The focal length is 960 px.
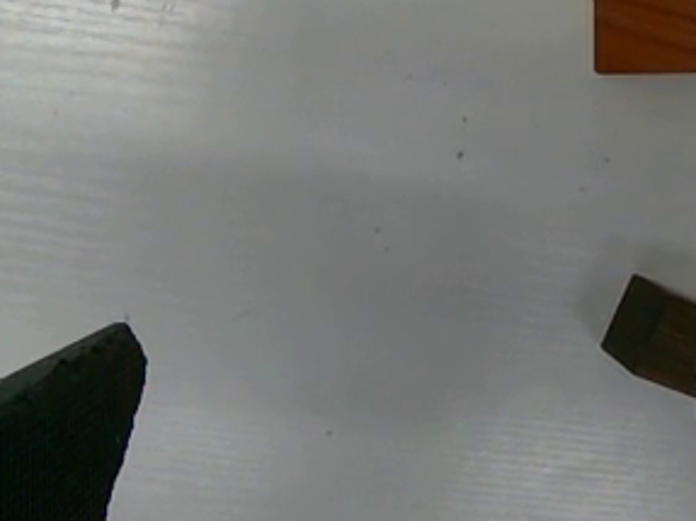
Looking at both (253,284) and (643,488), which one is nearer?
(253,284)

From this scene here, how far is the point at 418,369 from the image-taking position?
0.329 m

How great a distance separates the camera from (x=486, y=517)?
1.129 feet

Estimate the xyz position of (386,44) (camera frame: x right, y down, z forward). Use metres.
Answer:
(0.013, -0.069, 0.305)

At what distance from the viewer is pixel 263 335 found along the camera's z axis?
320mm

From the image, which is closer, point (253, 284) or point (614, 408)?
point (253, 284)

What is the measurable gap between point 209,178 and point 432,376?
3.98 inches

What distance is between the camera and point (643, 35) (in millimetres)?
301

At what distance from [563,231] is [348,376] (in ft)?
0.293

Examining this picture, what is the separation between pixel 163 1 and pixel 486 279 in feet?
0.451

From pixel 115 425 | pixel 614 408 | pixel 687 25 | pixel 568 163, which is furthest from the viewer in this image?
pixel 614 408

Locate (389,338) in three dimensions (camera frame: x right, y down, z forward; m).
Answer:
(0.015, 0.026, 0.325)

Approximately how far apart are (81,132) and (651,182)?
18.9cm

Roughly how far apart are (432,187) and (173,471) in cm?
12.8

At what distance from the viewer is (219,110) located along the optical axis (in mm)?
303

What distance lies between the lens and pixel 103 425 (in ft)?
0.468

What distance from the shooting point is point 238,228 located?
0.312 metres

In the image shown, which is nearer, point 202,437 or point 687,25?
point 687,25

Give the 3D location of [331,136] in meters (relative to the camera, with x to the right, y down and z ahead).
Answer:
(-0.005, -0.040, 0.309)

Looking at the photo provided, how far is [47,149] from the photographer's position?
0.984 ft

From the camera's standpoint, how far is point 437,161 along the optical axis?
0.314 metres

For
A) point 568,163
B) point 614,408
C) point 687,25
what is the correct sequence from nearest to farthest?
point 687,25, point 568,163, point 614,408

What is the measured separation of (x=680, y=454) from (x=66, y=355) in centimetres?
27.4
